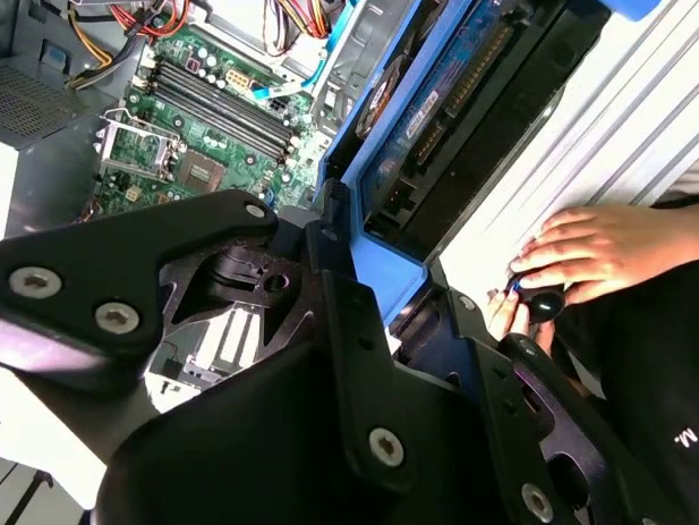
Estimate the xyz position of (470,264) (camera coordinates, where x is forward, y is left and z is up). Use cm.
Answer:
(52.1, -14.0, -0.3)

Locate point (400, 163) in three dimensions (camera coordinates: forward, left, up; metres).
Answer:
(0.136, -0.015, 0.030)

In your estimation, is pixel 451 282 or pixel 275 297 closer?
pixel 275 297

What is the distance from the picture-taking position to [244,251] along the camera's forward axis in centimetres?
10.7

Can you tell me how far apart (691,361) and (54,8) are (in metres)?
0.725

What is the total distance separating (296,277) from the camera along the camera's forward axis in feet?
0.376

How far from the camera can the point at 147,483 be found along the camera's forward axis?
0.174 feet

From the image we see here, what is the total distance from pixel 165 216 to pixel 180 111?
364 mm

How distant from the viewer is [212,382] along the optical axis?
0.415m

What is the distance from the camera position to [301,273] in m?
0.113

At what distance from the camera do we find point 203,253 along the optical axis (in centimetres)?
9.1

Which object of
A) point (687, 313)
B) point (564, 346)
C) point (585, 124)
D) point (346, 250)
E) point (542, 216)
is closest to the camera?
point (346, 250)

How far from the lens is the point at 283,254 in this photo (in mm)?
115

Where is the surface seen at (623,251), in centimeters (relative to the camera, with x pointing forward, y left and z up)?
(44.4, -27.2, 1.1)

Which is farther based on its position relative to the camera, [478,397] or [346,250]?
[346,250]

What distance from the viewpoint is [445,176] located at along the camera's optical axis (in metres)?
0.132

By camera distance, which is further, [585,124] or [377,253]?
[585,124]

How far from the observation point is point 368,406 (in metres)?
0.071

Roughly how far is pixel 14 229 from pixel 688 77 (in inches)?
23.42

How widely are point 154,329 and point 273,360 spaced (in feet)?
0.071

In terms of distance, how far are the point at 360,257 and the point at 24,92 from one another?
0.360 metres

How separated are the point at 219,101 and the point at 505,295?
364 millimetres

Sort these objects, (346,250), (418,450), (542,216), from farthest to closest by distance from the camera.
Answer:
(542,216) > (346,250) > (418,450)
